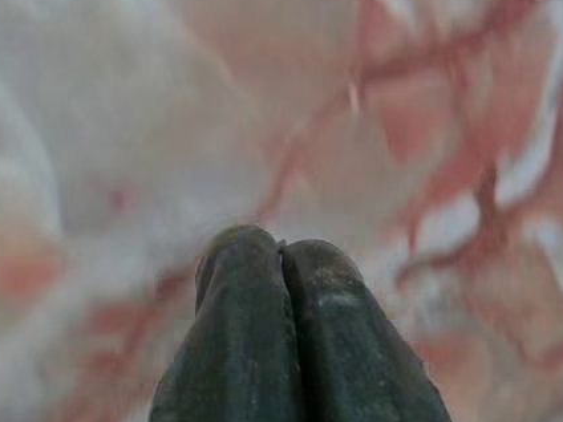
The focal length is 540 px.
the point at (157, 307) depth value	15 cm
distance from camera to the point at (182, 166)	14 cm
the point at (368, 82) or the point at (197, 7) farther away	The point at (368, 82)
Euclidean distance the point at (368, 82) to the point at (157, 307)	9 cm
sensor-to-point at (63, 283) distance	13 cm
direct distance the point at (197, 7)–the point at (75, 311)	8 cm
camera proximity the point at (75, 311) vs the point at (416, 264)	The point at (75, 311)
